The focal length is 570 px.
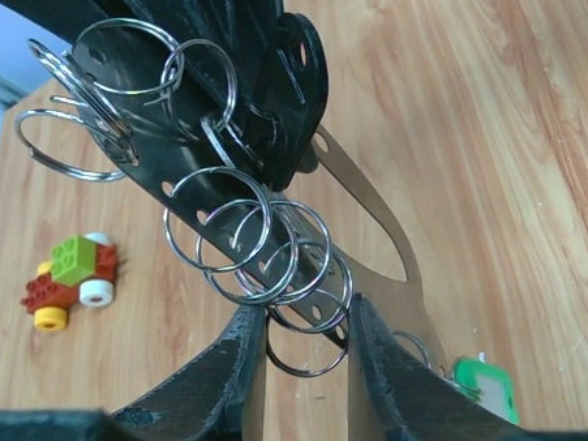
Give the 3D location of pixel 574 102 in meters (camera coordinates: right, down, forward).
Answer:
(0.162, -0.068, 0.320)

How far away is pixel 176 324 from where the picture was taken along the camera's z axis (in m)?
0.441

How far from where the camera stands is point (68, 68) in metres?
0.116

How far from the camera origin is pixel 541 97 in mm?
333

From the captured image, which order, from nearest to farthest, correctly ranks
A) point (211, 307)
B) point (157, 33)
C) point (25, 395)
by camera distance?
point (157, 33), point (211, 307), point (25, 395)

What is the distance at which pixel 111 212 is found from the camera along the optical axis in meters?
0.553

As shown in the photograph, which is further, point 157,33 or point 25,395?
point 25,395

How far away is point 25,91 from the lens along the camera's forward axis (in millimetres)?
851

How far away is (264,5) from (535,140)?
21.9cm

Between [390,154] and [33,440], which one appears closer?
[33,440]

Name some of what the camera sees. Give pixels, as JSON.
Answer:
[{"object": "silver keyring", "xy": [323, 265]}, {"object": "lowest split ring", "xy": [307, 371]}, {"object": "green-tagged key", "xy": [484, 385]}]

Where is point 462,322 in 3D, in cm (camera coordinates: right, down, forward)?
(9.4, 5.7, 31.0)

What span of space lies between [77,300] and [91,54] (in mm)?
443

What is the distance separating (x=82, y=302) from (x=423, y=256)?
0.994ft

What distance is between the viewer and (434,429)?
69 mm

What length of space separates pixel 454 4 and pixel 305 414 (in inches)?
11.73

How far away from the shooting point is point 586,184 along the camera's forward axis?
0.299 metres

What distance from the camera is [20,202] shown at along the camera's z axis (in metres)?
0.669
